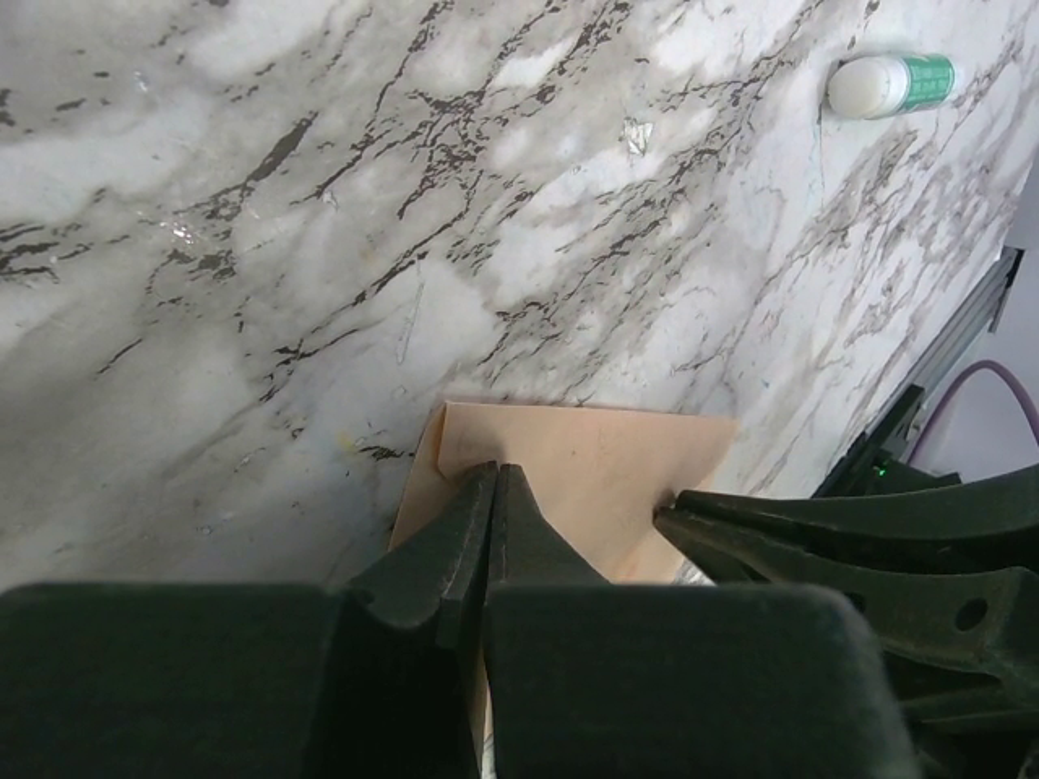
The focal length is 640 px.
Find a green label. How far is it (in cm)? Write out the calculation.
Location: (932, 73)
Edge pixels: (926, 57), (926, 107)
Span in the image = 107 − 57 = 50 px
True span ≈ 1.7 cm
Distance = focal length × true span ÷ span in the image = 640 × 1.7 ÷ 50 = 21.8 cm
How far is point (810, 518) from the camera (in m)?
0.184
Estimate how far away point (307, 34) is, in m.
0.087
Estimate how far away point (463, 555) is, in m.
0.091
